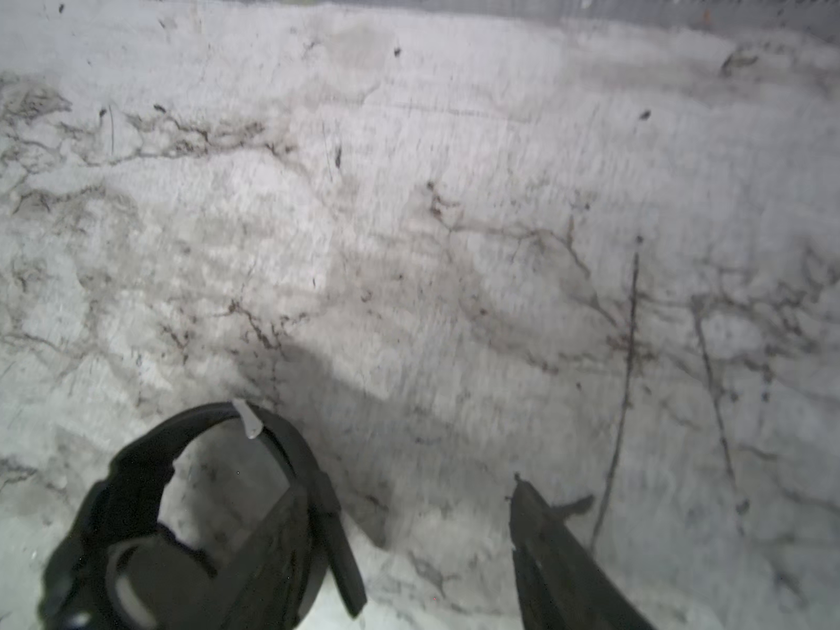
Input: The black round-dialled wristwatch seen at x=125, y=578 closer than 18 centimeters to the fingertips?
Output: Yep.
